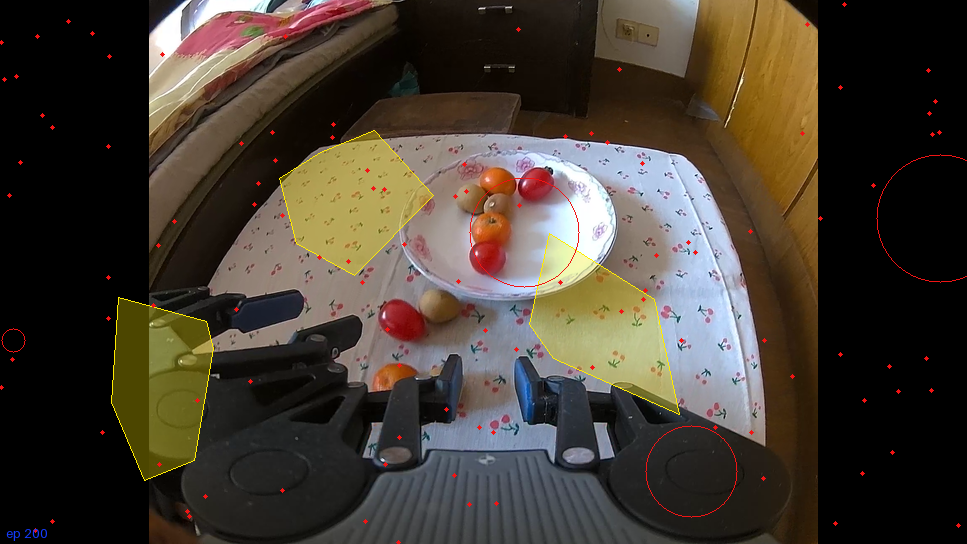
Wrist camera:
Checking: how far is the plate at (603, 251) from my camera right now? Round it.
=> About 22 centimeters.
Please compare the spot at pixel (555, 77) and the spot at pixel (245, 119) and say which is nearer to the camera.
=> The spot at pixel (245, 119).
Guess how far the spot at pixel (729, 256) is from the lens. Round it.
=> About 24 centimeters.
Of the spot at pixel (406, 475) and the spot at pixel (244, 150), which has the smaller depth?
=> The spot at pixel (406, 475).
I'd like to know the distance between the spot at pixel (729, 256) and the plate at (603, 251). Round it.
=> About 16 centimeters.
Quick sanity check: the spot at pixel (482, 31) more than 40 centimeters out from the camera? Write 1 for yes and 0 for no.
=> 1
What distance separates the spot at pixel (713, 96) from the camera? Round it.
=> About 70 centimeters.
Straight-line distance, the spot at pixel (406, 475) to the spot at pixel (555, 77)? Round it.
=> About 100 centimeters.
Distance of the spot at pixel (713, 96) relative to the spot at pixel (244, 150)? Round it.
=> About 130 centimeters.
